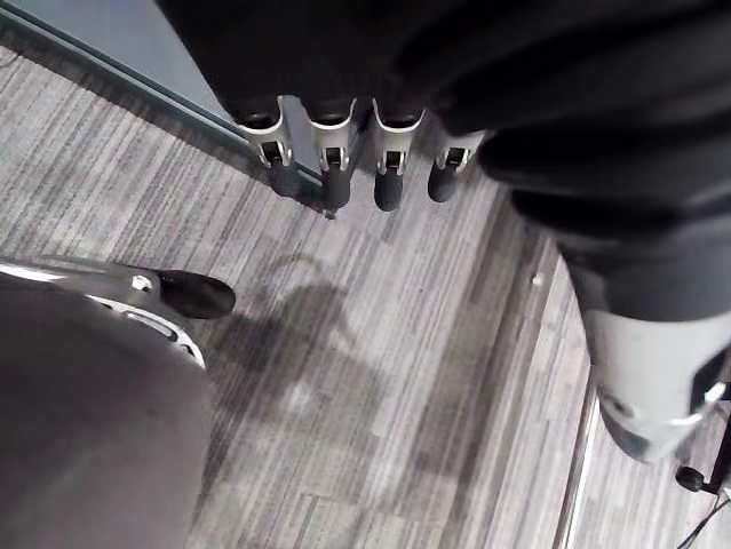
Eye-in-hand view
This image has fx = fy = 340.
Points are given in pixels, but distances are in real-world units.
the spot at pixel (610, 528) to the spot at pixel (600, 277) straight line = 104.8 centimetres
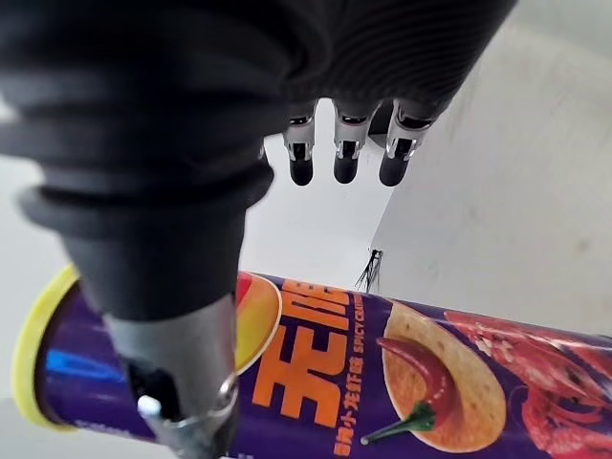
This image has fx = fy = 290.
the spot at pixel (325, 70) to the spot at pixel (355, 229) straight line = 72.6 centimetres
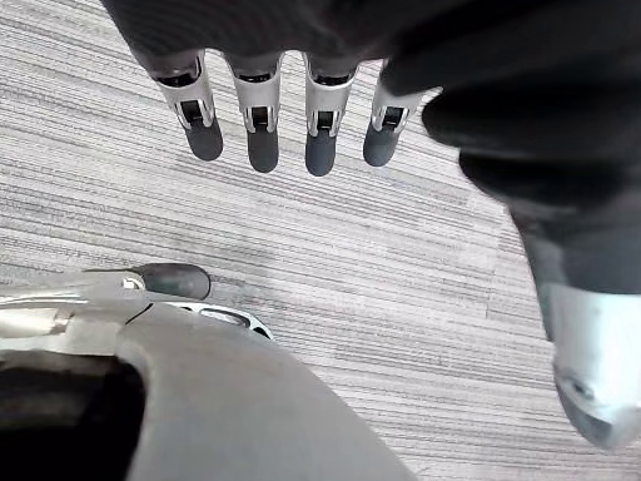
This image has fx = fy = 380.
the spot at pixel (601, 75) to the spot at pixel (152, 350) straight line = 13.4 centimetres
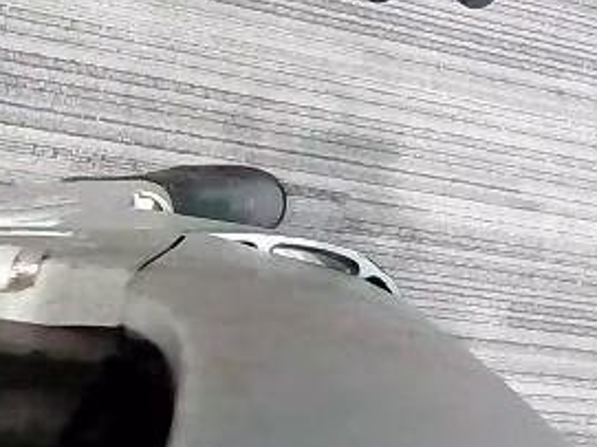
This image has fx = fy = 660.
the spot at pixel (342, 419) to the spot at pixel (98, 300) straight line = 7.4 centimetres
